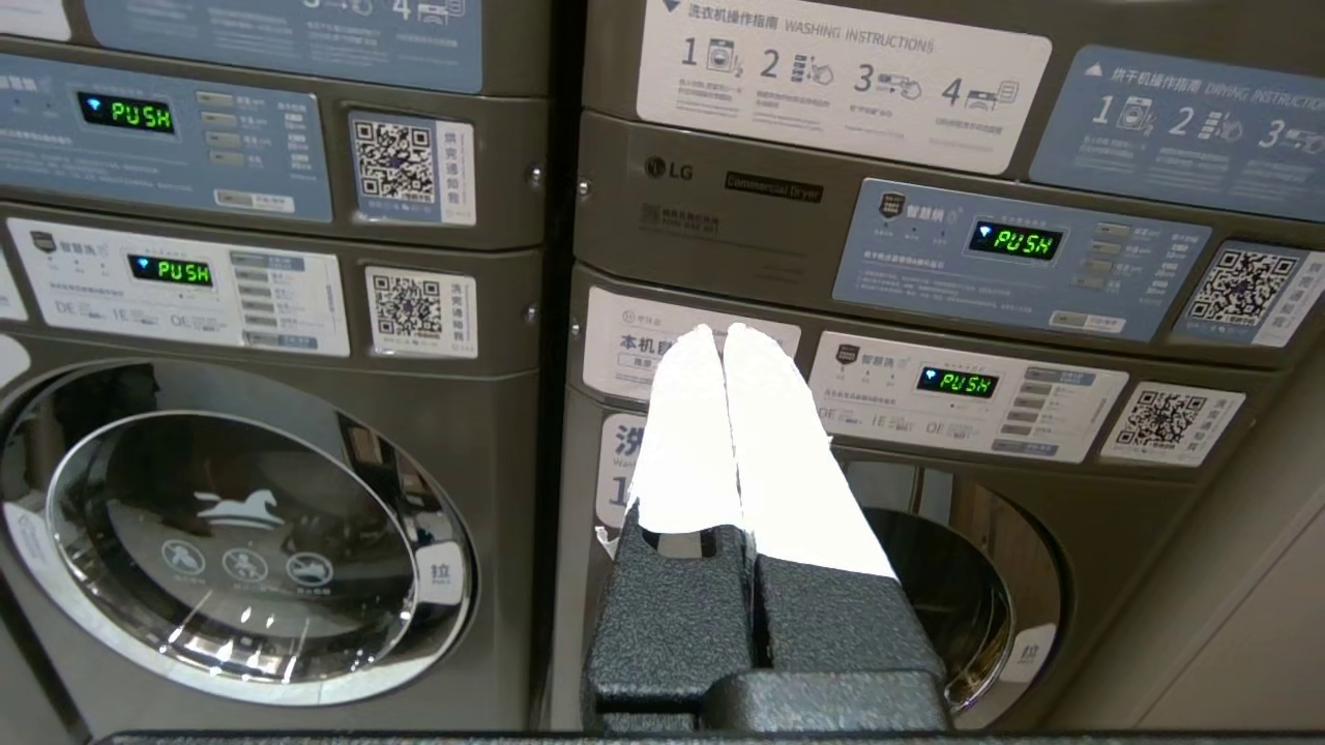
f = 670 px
Estimate the physical length of the blue control panel reading PUSH located at (954, 255) from the picture. [mm]
286 mm
How far off is the blue control panel reading PUSH located at (954, 255) from the blue sticker located at (1175, 130) in mm?
172 mm
Grasp planning: width of the blue control panel reading PUSH located at (954, 255) in mm?
107 mm
Estimate the distance from the camera to the blue control panel reading PUSH located at (954, 255). [mm]
545 mm
